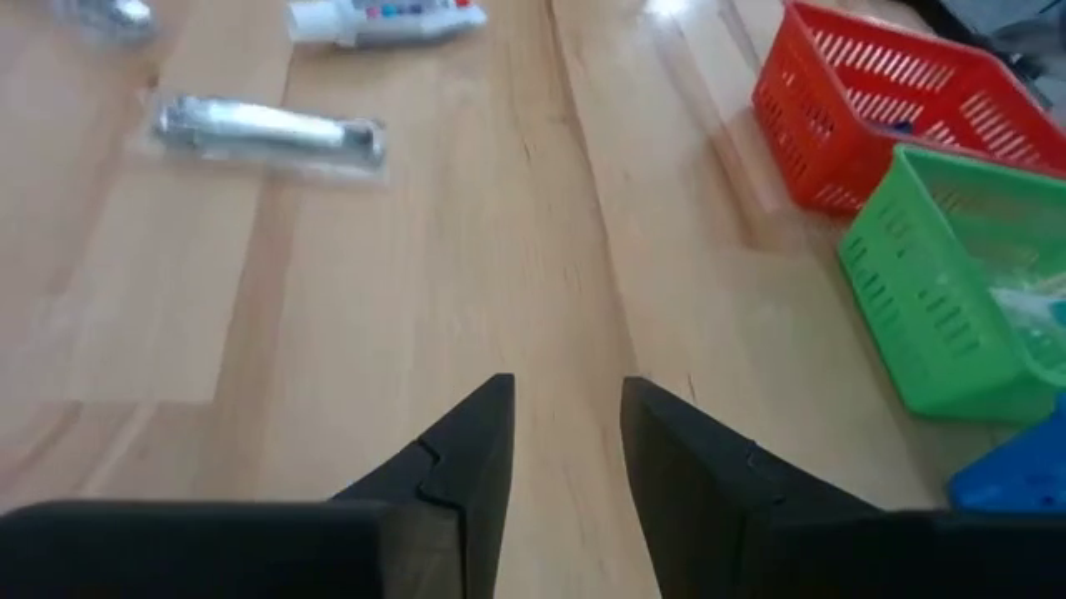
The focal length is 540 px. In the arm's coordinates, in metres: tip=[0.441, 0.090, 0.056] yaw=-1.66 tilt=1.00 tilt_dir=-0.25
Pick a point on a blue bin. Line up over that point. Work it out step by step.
Blue bin: at (1011, 481)
Spot straight below the gripper: (510, 493)
Offset right in the image ~ 0.168 m
Offset up in the image ~ 0.008 m
Image right, in the arm's axes = (cos(yaw), sin(yaw)) = (cos(-1.66), sin(-1.66)) = (-0.089, -0.996)
Image up, in the arm's axes = (-sin(yaw), cos(yaw)) = (0.996, -0.089)
Move = offset right * image right + offset up * image up = 0.168 * (-0.089, -0.996) + 0.008 * (0.996, -0.089) = (-0.007, -0.168) m
Target = tip + move = (0.441, 0.090) + (-0.007, -0.168) = (0.434, -0.078) m
Length of the move = sqrt((-0.007)**2 + (-0.168)**2) = 0.168 m
Already lined up (within 0.02 m)? 0.168 >= 0.02, so no
